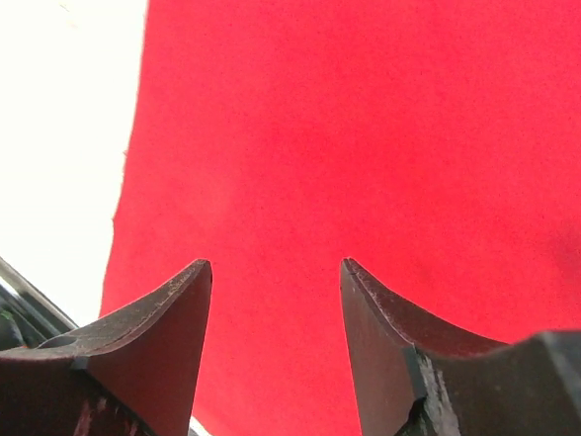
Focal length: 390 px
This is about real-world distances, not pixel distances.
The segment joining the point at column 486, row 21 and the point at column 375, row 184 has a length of 4 inches.
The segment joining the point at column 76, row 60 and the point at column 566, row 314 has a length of 15 inches.
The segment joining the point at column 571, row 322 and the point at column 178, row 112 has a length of 10 inches.
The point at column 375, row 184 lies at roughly 9 inches from the camera.
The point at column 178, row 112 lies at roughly 11 inches from the camera.
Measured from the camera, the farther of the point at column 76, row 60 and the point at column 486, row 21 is the point at column 76, row 60.
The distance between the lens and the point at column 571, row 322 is 7 inches.
